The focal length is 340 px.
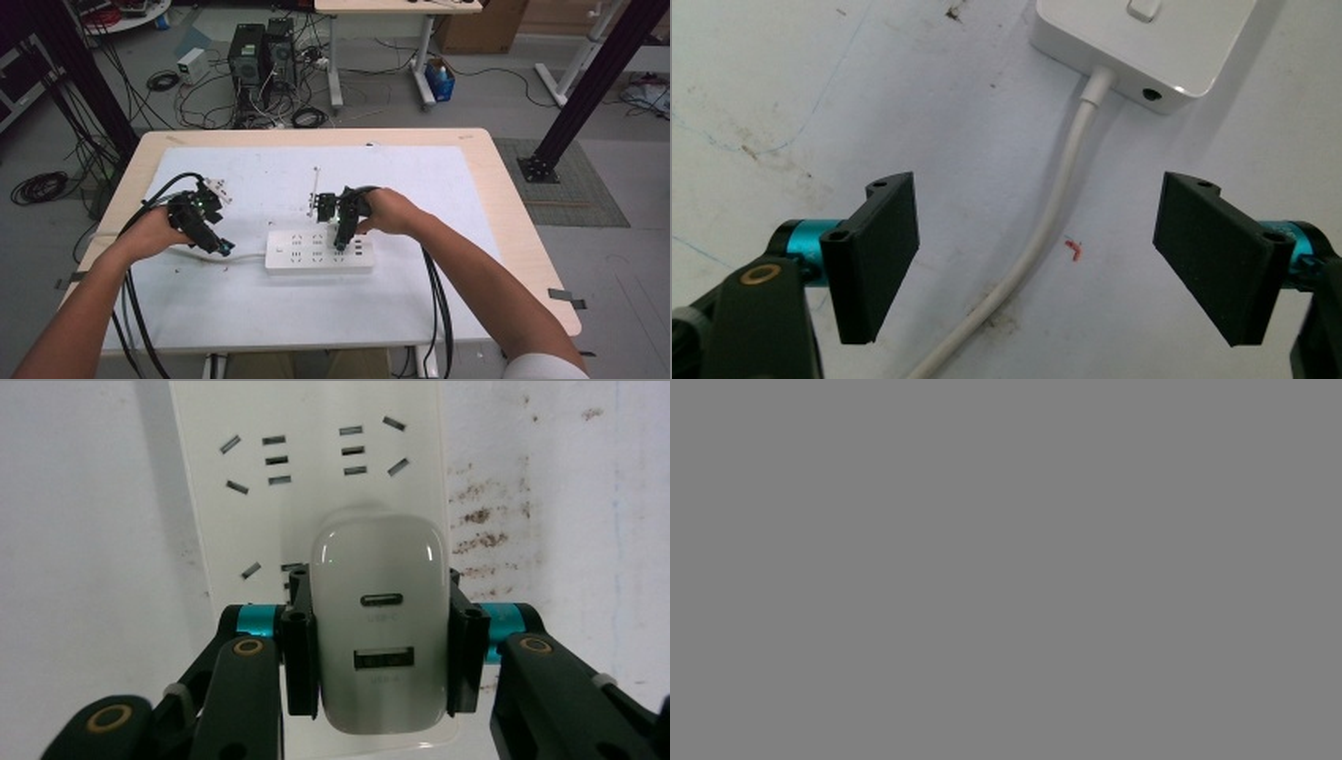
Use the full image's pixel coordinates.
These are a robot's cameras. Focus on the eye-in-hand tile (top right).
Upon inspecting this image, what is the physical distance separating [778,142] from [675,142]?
5.3 centimetres

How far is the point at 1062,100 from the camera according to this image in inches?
6.95

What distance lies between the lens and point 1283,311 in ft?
0.575

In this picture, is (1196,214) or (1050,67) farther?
(1050,67)

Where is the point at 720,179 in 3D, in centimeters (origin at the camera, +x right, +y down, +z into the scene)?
(-14.8, -0.5, 17.5)

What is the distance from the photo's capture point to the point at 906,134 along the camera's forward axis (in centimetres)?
17.6

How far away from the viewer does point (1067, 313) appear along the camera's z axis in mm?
174

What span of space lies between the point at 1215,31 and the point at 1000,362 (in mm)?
184

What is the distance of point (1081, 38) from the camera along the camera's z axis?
0.484ft

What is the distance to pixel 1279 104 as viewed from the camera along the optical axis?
0.582 ft

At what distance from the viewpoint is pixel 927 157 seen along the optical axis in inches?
6.92

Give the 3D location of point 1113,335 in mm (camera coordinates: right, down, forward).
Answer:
(54, 74, 174)

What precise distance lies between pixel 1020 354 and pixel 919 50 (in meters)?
0.164

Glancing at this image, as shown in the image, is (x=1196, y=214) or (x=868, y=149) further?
(x=868, y=149)

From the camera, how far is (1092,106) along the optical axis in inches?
6.33

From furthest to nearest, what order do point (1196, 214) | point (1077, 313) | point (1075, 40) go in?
point (1077, 313) > point (1075, 40) > point (1196, 214)

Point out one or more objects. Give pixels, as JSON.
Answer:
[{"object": "cord", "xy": [1046, 223]}]

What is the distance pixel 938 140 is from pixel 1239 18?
0.148m
